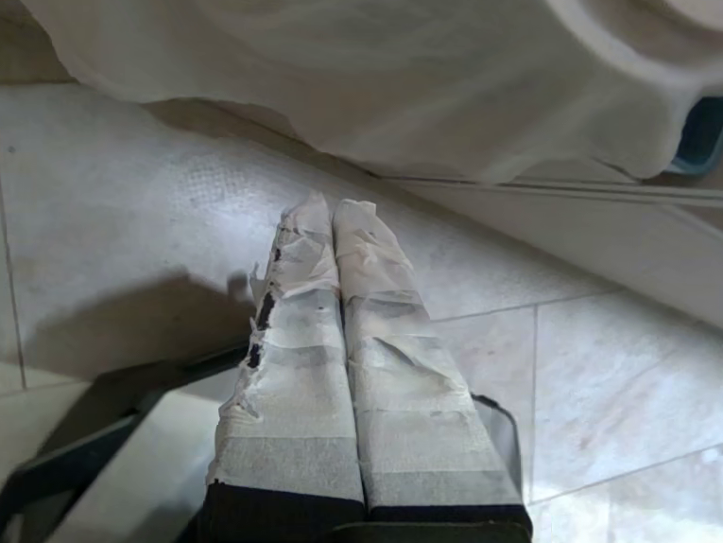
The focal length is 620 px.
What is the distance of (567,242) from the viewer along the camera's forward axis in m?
0.771

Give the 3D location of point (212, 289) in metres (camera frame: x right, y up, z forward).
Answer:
(-0.183, -0.022, 0.736)

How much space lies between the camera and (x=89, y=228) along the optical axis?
2.152 feet

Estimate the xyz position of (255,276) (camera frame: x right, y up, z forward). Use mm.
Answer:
(-133, -6, 762)

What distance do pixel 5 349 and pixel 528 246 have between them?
72.0cm

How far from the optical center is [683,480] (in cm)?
123.0

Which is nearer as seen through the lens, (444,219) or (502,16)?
(502,16)

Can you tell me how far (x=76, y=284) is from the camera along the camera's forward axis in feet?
2.161

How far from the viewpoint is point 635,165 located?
1.229ft

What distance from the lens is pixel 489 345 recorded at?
3.126 feet

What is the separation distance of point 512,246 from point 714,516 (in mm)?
778

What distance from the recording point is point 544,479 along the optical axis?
1058mm

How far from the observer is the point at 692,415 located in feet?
3.954

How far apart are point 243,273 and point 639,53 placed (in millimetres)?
547

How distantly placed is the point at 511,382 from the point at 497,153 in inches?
26.73

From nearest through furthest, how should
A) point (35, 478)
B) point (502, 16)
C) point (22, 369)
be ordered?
point (502, 16) < point (35, 478) < point (22, 369)

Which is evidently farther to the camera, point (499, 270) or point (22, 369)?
point (499, 270)

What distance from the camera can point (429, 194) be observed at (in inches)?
29.41

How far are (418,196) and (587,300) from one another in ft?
1.207

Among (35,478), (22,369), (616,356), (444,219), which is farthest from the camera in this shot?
(616,356)

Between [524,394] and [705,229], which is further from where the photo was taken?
[524,394]

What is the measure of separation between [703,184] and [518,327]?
587 mm

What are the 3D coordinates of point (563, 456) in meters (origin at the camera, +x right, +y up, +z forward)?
(0.329, -0.304, 1.070)
